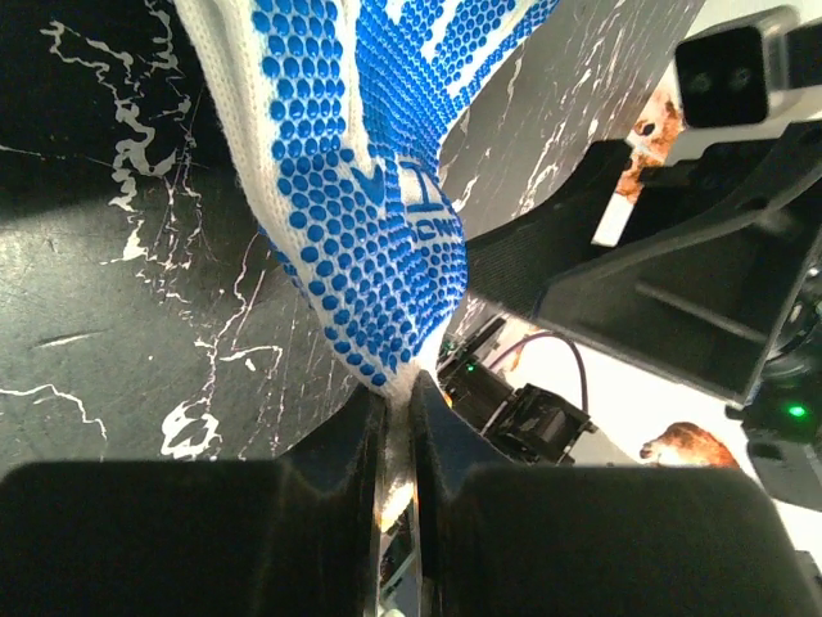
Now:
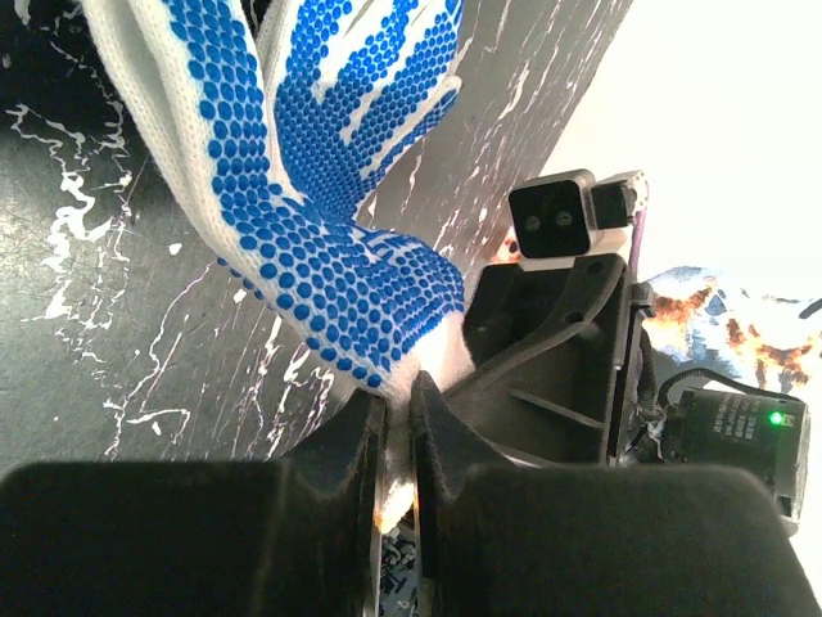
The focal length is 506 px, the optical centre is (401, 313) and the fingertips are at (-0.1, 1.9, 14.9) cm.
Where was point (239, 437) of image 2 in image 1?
[334, 371]
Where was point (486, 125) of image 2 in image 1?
[600, 15]
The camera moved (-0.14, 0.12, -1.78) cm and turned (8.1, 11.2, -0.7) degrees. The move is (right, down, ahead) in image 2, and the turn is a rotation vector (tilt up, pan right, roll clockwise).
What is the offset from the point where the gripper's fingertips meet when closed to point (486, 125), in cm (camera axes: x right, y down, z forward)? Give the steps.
Same point in image 1: (600, 15)
Lens distortion: small
With the camera's turn undone = (600, 15) rotated by (-8.1, -11.2, 0.7) degrees = (486, 119)
Shift in y = 119 - 125 = -6 px, too small to triangulate
Estimated depth ≈ 34.2 cm
Right of the camera = (x - centre x) · depth / focal length = (486 - 401) · 34.2 / 506 = 5.7 cm
Down from the camera = (y - centre y) · depth / focal length = (125 - 313) · 34.2 / 506 = -12.7 cm
From the fingertips = (right, down, depth) - fingertips = (5.7, -12.7, 34.2) - (-0.1, 1.9, 14.9) = (5.8, -14.6, 19.3) cm
If I closed now, would that point be between the fingertips? no
